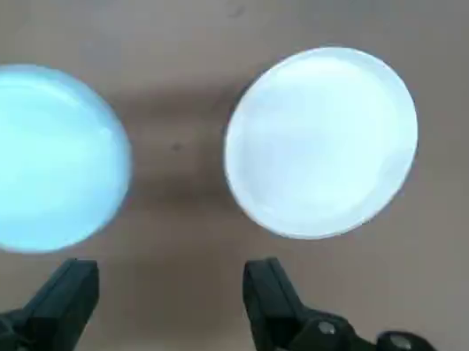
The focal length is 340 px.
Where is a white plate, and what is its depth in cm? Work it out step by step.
Pixel: (322, 135)
Opposite edges: (249, 215), (393, 70)
Size in pixels = √((393 - 249)² + (215 - 70)²) = 204 px
Real size ≈ 18.9 cm
Depth = focal length × real size / size in pixels = 340 × 18.9 / 204 = 31.5 cm
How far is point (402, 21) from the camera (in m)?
0.312
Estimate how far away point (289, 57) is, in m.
0.307
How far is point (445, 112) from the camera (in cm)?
34.1
